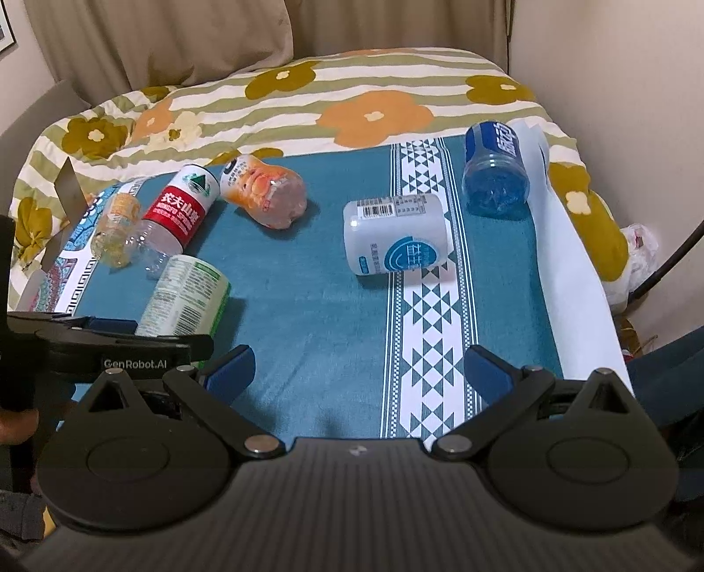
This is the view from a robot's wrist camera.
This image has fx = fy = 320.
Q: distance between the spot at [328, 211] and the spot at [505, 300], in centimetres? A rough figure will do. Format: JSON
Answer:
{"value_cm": 19}
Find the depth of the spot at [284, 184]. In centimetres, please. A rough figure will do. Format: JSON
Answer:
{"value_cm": 28}
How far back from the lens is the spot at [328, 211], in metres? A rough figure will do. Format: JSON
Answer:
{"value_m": 0.33}
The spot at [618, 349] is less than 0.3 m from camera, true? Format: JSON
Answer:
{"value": true}
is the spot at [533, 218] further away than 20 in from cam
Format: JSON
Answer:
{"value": false}
